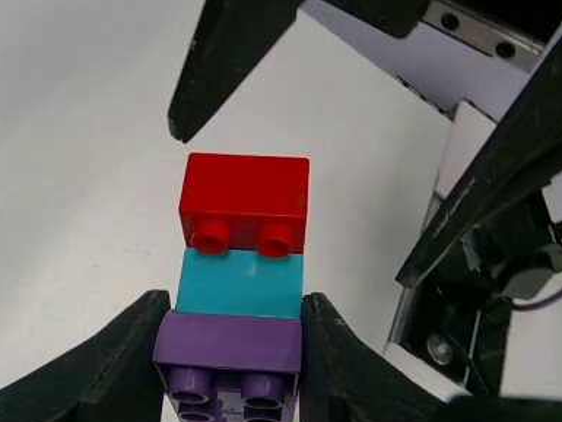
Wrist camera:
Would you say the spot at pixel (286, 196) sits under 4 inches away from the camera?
no
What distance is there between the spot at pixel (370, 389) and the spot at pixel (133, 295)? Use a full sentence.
As the crow flies, the spot at pixel (370, 389) to the spot at pixel (133, 295) is 14.2 inches.
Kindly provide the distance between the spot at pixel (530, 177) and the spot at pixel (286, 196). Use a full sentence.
A string stretched from the spot at pixel (530, 177) to the spot at pixel (286, 196) would measure 2.4 inches.
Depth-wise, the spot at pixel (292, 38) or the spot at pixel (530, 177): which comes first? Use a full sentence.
Of the spot at pixel (292, 38) and the spot at pixel (530, 177), the camera is closer to the spot at pixel (530, 177).
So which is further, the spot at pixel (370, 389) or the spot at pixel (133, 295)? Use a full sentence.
In this photo, of the spot at pixel (370, 389) and the spot at pixel (133, 295), the more distant one is the spot at pixel (133, 295).
